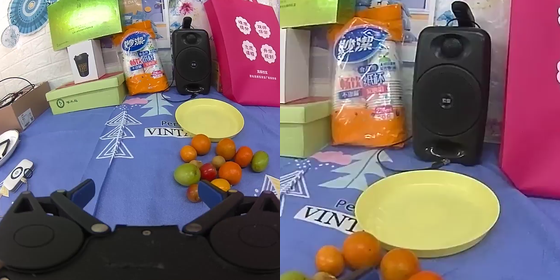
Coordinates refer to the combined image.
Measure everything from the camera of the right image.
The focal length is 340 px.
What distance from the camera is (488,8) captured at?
613 millimetres

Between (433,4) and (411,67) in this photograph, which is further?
(411,67)

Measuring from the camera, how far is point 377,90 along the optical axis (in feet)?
2.058

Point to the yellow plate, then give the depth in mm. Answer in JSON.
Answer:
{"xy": [433, 209], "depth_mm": 448}

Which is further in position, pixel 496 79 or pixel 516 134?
pixel 496 79

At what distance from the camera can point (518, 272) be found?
1.064 ft

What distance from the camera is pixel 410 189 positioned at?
49.3 cm

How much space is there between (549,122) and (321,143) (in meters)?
0.420

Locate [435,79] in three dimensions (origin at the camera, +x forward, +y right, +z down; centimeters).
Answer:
(55.2, 2.3, -9.8)

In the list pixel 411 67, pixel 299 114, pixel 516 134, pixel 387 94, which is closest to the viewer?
pixel 516 134

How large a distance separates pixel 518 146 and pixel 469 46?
184 millimetres

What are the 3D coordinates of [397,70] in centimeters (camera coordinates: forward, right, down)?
(64.2, -4.6, -13.4)

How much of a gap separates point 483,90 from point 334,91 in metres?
0.284

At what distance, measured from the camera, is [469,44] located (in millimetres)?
529

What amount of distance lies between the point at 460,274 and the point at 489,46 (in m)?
0.358

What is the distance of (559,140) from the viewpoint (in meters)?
0.465

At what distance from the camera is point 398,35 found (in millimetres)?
648

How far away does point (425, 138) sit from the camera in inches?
23.01
